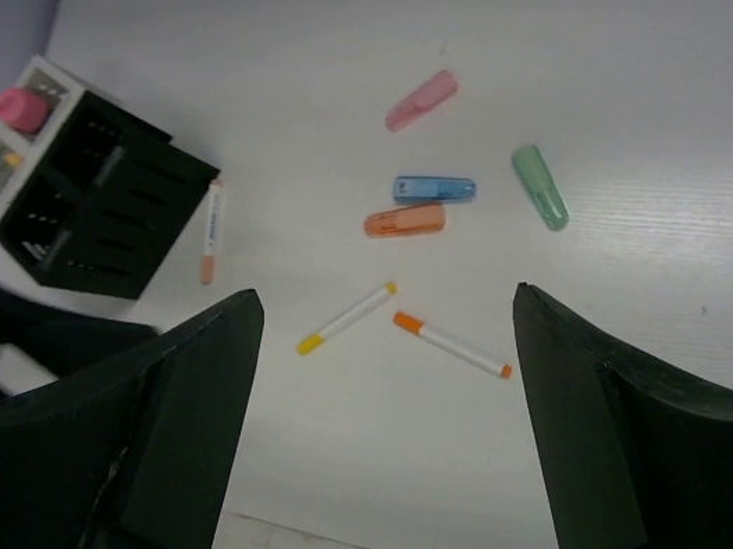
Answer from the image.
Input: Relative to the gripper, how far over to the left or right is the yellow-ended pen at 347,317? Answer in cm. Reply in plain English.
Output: My estimate is 5.3 cm to the left.
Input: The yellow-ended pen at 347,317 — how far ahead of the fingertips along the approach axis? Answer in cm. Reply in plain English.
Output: Estimated 20.5 cm.
